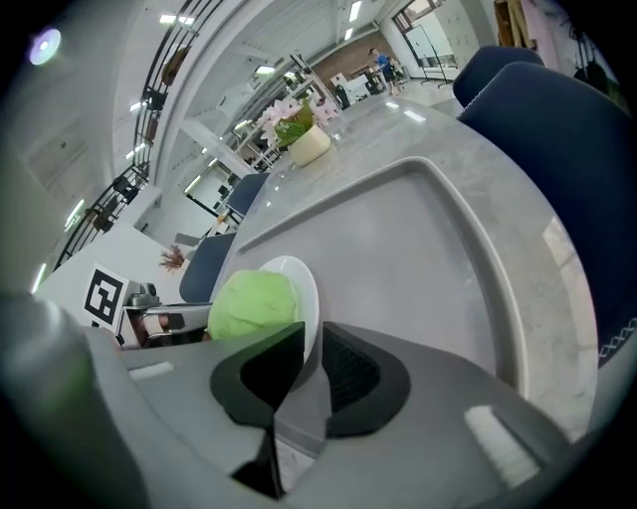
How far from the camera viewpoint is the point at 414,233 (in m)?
0.12

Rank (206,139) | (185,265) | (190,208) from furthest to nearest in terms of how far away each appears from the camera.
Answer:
1. (190,208)
2. (206,139)
3. (185,265)

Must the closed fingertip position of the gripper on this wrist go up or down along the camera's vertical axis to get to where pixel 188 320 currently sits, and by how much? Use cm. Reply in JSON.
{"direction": "down", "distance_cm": 3.1}

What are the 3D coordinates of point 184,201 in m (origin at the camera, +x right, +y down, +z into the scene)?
(-4.220, -1.636, 3.858)

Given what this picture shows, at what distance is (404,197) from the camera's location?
14.3 cm

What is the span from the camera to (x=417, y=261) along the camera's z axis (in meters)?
0.11

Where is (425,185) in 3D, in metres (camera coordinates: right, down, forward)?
(0.115, -0.070, 0.130)

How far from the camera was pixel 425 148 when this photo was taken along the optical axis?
0.17 meters

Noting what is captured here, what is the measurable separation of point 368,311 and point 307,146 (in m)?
0.45

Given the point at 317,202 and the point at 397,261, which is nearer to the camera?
the point at 397,261

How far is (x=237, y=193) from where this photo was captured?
747 millimetres

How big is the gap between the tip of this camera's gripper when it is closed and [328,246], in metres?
0.10

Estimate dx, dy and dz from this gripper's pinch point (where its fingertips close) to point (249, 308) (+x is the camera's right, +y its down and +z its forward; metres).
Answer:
(-0.049, -0.005, 0.011)

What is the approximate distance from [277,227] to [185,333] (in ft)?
0.70

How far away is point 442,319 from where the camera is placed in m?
0.08

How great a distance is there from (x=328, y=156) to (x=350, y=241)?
12.56 inches

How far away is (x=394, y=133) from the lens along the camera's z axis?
0.779 ft

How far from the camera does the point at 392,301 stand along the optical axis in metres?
0.11

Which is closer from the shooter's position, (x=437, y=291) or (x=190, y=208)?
(x=437, y=291)

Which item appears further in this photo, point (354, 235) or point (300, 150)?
point (300, 150)

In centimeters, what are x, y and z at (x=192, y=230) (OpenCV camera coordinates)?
(-386.2, -68.3, 398.2)

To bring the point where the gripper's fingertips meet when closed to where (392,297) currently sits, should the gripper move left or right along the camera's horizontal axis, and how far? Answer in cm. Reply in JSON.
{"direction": "right", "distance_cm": 7.0}

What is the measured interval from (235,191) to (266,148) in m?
2.69

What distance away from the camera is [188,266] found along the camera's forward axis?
1.683ft

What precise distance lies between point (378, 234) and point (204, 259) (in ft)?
2.15

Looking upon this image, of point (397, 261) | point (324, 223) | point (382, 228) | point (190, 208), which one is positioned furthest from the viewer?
point (190, 208)

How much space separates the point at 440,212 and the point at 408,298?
0.273 ft
